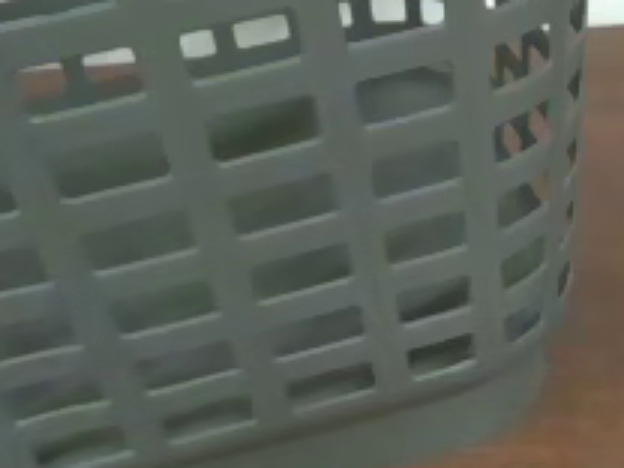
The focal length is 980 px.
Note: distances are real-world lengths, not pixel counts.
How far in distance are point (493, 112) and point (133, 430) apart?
144mm

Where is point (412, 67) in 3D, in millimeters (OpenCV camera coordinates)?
(24, -40, 230)

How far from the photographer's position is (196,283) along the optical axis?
285mm

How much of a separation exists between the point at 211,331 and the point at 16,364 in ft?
0.172

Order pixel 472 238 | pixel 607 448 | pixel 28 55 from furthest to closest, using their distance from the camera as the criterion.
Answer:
pixel 607 448 → pixel 472 238 → pixel 28 55

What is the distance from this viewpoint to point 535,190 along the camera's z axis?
27.6 centimetres

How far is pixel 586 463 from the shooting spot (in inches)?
12.43

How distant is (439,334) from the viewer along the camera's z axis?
29.1cm

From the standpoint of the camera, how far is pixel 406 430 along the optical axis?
32.1 cm

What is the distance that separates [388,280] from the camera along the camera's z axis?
0.274 meters

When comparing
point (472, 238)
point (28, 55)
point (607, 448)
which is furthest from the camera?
point (607, 448)

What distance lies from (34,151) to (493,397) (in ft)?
0.547

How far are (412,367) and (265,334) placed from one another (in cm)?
5.1

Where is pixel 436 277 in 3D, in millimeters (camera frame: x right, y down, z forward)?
(36, 12, 277)

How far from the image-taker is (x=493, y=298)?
0.287 metres

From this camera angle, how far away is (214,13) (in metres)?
0.215

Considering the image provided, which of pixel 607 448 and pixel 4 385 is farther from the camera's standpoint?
pixel 607 448

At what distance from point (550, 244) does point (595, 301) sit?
10.2cm

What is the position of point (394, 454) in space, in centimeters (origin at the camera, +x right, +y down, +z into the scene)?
(2.8, 7.2, 32.8)

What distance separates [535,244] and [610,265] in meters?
0.120

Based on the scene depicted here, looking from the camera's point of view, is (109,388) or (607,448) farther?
(607,448)

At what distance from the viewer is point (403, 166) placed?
26.1cm
